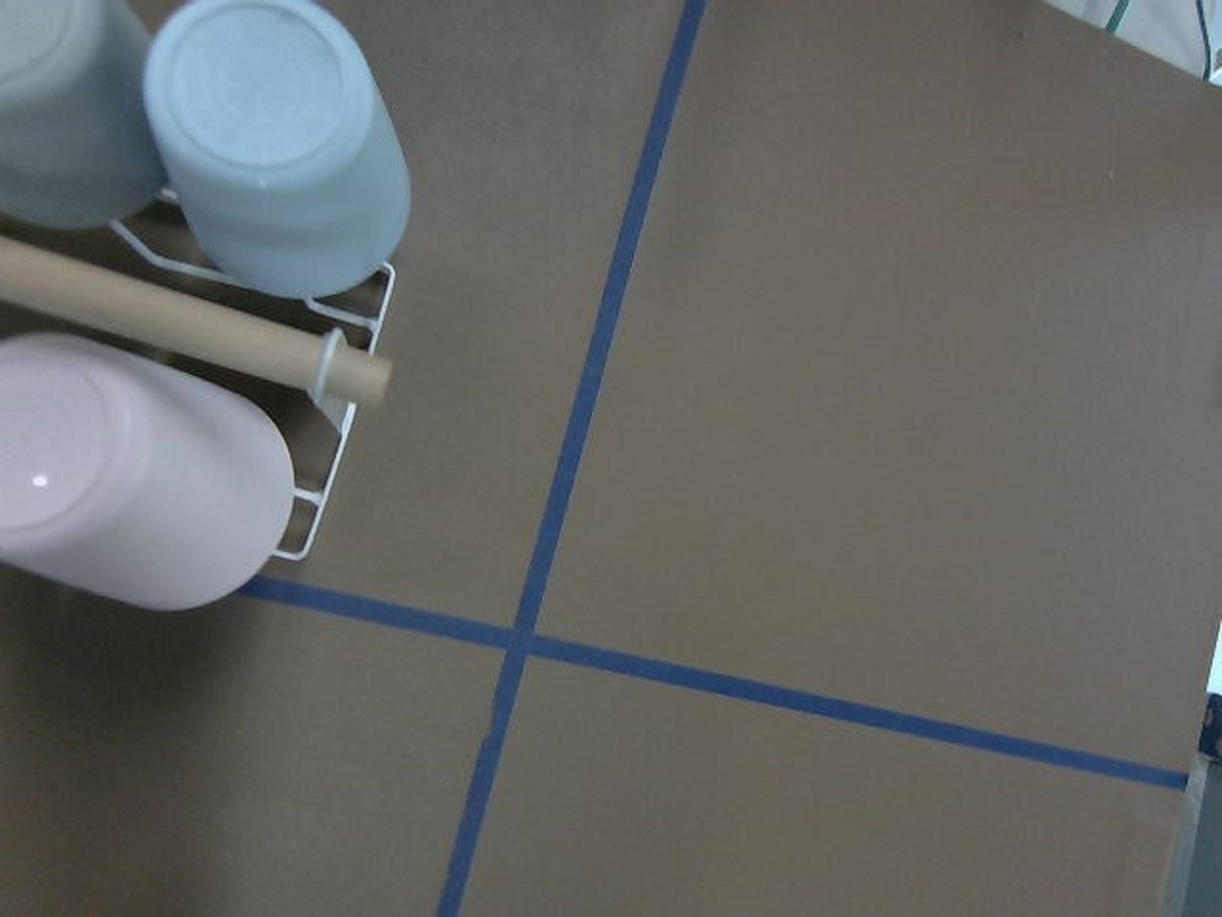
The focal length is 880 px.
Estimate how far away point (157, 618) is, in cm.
36.3
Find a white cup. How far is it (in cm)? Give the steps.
Pixel: (146, 478)
Edge pixels: (89, 591), (166, 367)
Apparent span = √((166 - 89)² + (591 - 367)²) = 237 px
Actual span ≈ 6.5 cm
Distance from the camera = focal length · actual span / apparent span = 880 · 6.5 / 237 = 24.1 cm
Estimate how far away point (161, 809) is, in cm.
36.3
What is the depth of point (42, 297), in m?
0.20
